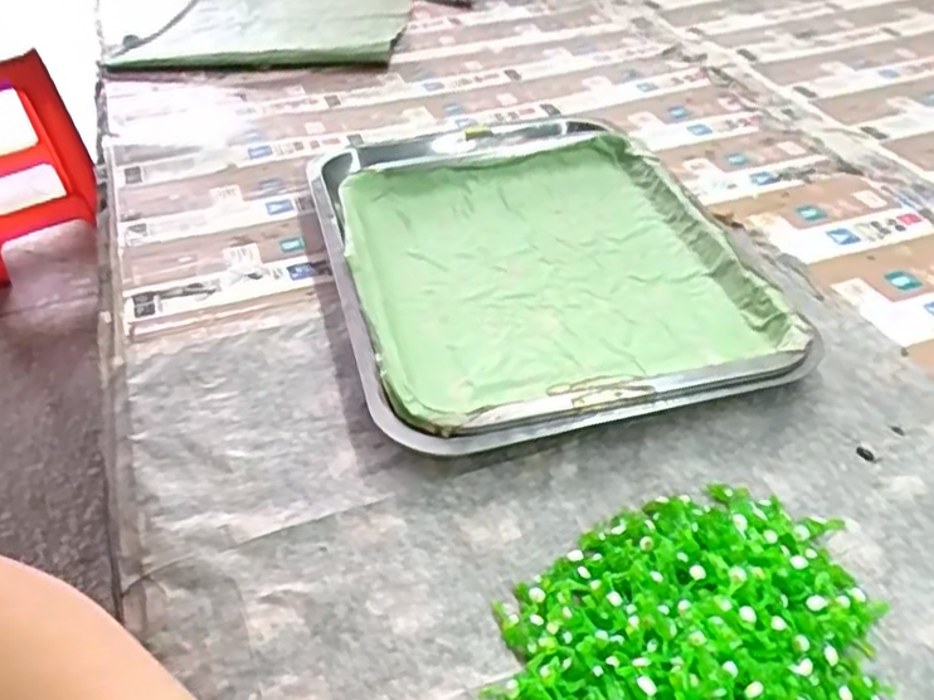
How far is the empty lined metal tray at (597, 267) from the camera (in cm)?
55.5
